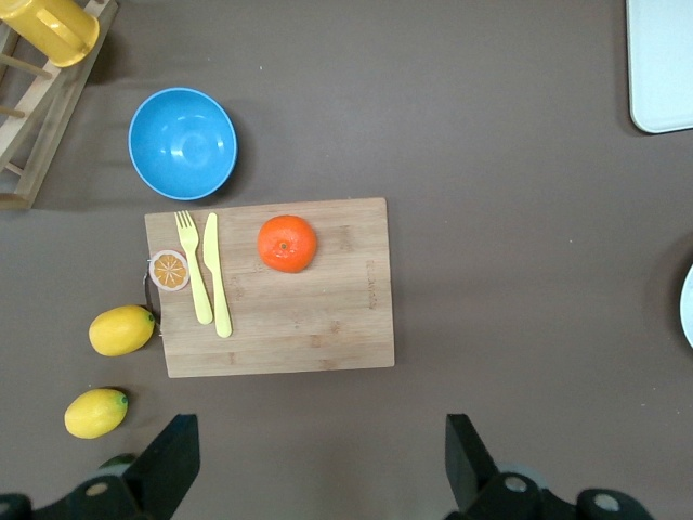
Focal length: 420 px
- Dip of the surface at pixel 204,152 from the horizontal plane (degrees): 5 degrees
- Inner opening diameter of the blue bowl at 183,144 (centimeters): 12.4 cm
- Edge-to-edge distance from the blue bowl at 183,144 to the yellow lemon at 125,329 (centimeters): 16.0 cm
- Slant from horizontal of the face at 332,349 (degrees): 0 degrees
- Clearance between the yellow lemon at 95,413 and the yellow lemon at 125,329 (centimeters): 6.2 cm
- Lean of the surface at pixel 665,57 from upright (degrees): 90 degrees
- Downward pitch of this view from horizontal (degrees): 81 degrees
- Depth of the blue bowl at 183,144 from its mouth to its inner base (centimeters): 4.2 cm
